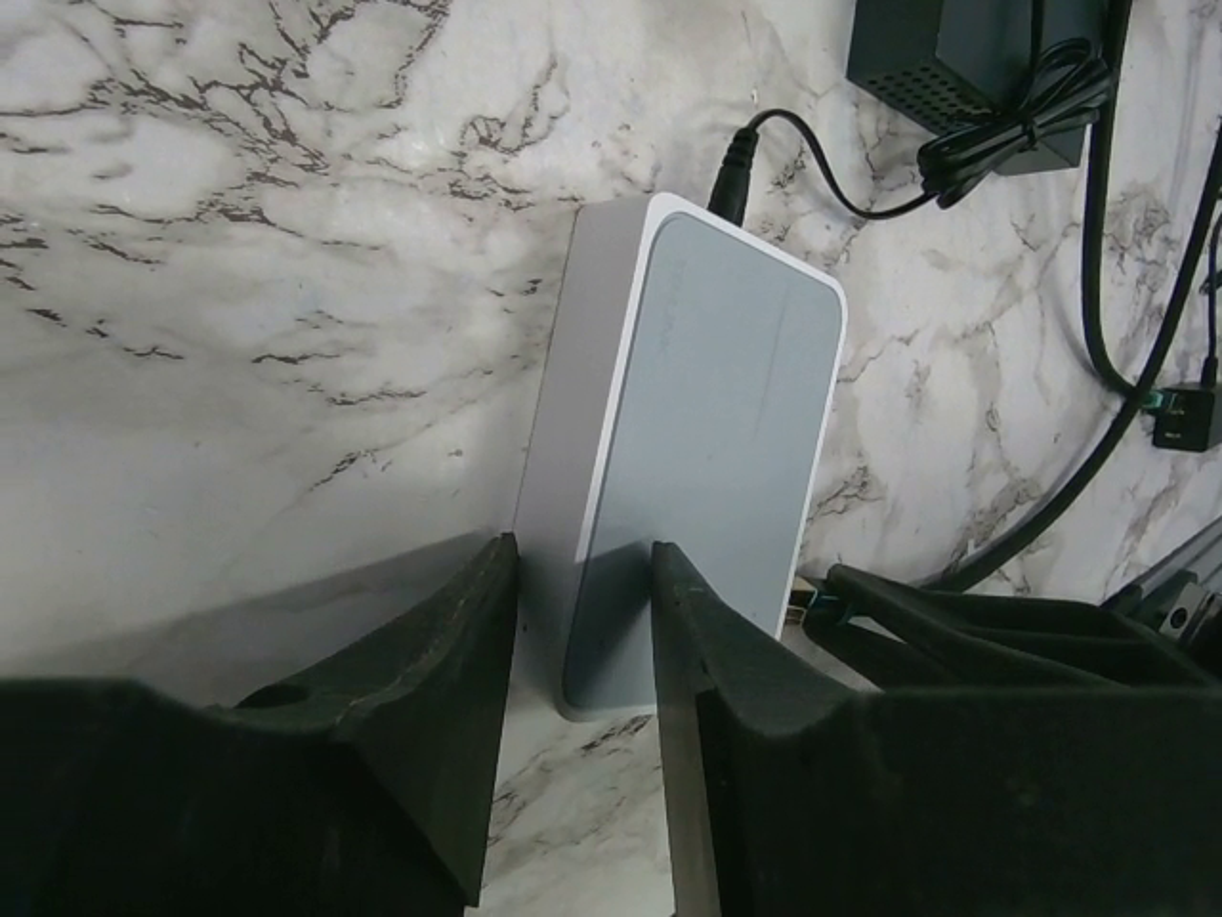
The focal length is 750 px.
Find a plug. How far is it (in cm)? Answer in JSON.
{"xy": [1190, 419], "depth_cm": 41.4}
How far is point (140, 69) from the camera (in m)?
0.103
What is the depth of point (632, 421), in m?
0.142
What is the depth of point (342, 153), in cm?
12.2
